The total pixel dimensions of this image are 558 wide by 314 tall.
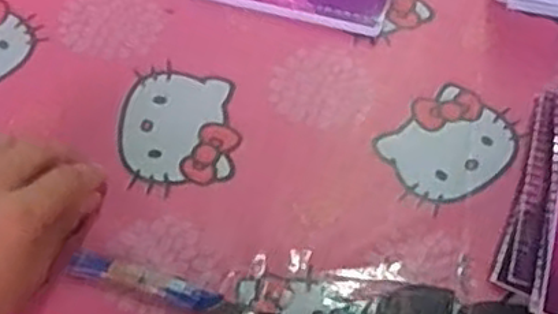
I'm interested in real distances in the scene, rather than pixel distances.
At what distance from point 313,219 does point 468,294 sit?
0.102 metres

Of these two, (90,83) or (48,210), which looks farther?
(90,83)

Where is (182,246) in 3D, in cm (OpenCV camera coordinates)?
(-5.7, 5.3, 49.6)

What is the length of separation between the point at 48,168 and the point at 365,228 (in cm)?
18.6

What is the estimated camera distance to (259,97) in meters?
0.540

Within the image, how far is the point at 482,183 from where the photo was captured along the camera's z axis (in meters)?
0.513

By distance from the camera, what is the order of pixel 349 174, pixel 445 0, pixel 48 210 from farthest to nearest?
pixel 445 0 → pixel 349 174 → pixel 48 210

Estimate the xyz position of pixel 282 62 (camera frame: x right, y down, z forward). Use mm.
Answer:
(2, -63, 551)

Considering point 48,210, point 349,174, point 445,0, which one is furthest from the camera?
point 445,0

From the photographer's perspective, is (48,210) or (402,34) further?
(402,34)

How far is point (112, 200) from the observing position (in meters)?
0.509

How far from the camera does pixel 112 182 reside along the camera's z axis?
51.3 cm

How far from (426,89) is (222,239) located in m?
0.166

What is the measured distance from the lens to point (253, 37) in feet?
1.836

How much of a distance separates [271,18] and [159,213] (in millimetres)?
157

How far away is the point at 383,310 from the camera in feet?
1.567

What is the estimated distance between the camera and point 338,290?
48.4cm

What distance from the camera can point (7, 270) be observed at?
1.402 ft

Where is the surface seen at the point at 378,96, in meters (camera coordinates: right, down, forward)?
(0.065, -0.040, 0.540)

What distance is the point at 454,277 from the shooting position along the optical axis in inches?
19.10

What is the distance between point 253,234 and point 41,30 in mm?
202

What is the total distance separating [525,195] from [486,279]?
57 millimetres

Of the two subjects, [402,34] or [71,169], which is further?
[402,34]
